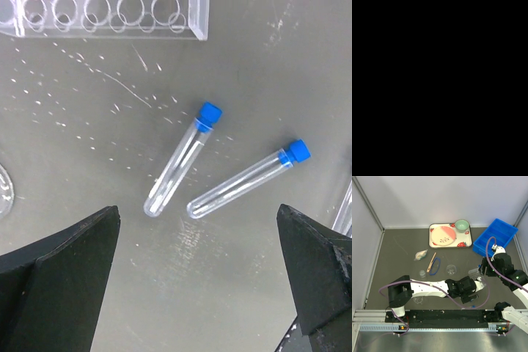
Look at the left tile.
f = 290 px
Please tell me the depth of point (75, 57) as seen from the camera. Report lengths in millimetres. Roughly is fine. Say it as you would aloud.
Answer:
One hundred ninety-seven millimetres.
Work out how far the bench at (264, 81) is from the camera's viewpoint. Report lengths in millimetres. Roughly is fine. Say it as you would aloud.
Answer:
One hundred seventy-two millimetres.
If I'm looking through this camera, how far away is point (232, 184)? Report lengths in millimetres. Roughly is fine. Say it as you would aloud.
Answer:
One hundred ninety-three millimetres.
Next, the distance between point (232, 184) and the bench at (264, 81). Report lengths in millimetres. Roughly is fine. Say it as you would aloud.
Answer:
Sixty-nine millimetres.
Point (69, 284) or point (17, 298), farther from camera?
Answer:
Point (69, 284).
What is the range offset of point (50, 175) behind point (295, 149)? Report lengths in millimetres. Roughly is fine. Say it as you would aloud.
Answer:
Fifty-six millimetres.
